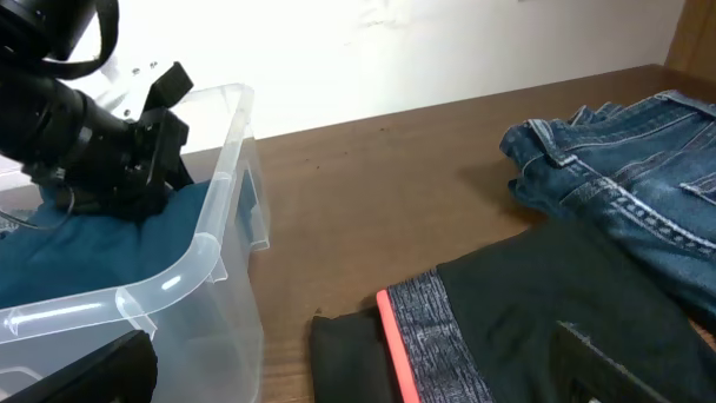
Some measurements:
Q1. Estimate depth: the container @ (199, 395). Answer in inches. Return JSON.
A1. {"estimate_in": 8.2}

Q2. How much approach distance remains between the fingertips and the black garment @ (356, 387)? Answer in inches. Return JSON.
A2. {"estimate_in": 3.8}

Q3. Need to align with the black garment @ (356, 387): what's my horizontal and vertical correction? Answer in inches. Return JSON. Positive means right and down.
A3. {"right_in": 0.5, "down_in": 4.9}

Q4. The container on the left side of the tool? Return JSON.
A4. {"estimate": true}

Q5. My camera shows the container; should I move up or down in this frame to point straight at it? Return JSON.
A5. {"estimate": "down"}

